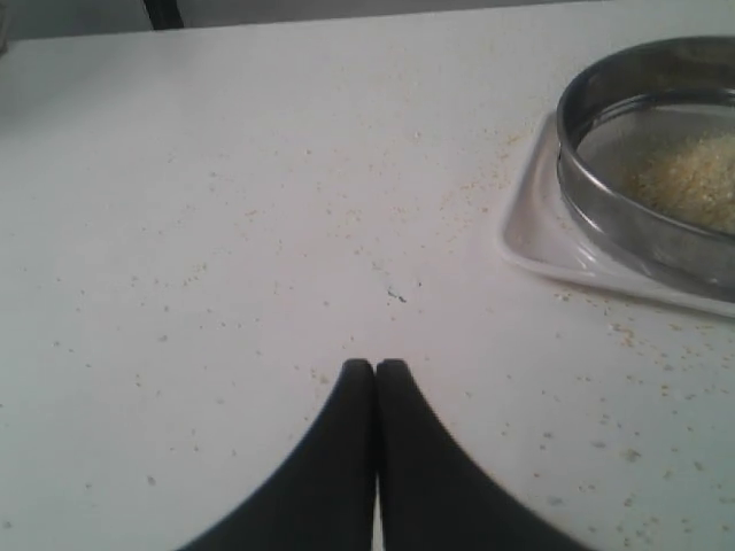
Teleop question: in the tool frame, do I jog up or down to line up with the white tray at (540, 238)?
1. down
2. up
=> 1.
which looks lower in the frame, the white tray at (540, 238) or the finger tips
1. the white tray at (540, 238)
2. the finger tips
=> 2.
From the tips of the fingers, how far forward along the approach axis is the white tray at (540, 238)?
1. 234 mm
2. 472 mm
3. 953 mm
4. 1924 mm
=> 1.
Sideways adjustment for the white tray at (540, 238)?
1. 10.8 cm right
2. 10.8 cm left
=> 1.
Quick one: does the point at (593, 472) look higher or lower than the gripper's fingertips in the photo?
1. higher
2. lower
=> 2.
